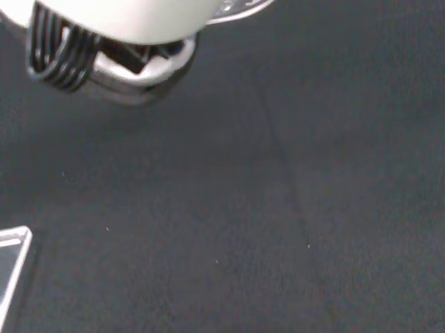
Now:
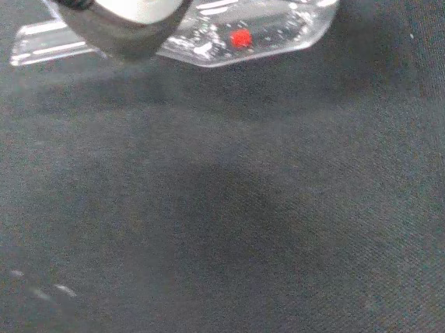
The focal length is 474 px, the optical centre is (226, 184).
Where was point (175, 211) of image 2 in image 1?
out of view
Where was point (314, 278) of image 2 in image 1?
out of view
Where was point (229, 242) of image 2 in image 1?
out of view
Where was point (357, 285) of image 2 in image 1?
out of view
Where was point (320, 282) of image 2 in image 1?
out of view
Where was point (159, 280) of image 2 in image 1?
out of view
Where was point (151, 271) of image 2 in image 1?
out of view
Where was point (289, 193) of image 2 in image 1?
out of view
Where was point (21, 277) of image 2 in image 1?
out of view
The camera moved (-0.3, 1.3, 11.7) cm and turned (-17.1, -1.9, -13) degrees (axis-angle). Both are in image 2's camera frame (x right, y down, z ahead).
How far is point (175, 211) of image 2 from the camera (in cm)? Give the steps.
In image 1: out of view, so can't triangulate
Depth ~ 13.8 cm
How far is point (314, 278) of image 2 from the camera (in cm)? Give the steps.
In image 1: out of view, so can't triangulate
Depth ~ 12.4 cm
